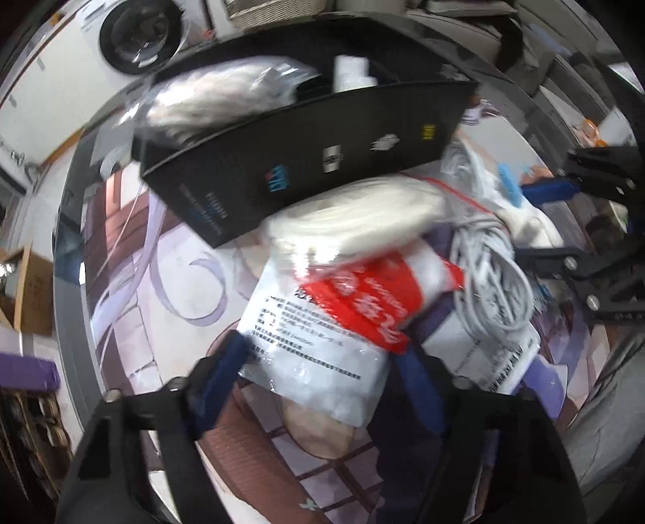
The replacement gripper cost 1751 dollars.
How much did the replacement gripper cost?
The replacement gripper cost 1751 dollars.

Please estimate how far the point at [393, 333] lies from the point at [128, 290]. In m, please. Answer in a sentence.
From the point at [393, 333] to the point at [128, 290] it is 0.166 m.

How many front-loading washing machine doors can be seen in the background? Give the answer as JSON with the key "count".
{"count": 1}

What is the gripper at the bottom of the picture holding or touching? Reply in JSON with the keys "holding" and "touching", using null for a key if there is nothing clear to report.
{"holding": null, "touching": null}

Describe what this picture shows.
A wide-angle view shows a cluttered table with a black box, plastic packets and a coiled white cable on it, with black and blue gripper fingers reaching in from the edges.

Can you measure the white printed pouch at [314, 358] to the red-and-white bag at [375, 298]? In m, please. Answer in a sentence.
A straight line from the white printed pouch at [314, 358] to the red-and-white bag at [375, 298] would be 0.042 m long.

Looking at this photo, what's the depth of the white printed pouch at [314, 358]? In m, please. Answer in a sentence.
Along the camera's viewing axis, the white printed pouch at [314, 358] is 0.114 m out.

